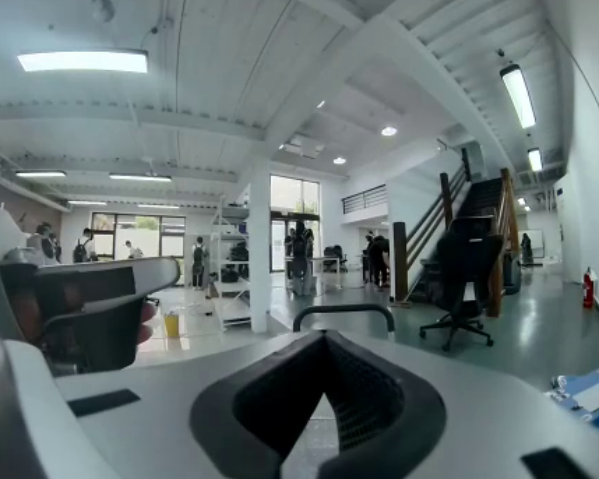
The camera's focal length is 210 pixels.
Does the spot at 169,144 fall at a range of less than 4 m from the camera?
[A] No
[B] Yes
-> B
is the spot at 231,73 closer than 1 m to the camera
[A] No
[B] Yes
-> A
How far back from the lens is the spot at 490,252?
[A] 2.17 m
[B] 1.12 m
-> B
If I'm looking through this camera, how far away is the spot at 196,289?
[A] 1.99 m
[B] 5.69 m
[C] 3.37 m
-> B
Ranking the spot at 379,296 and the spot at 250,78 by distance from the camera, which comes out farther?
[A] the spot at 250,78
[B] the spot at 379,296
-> B
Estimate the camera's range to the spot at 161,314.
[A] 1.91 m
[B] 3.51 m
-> B
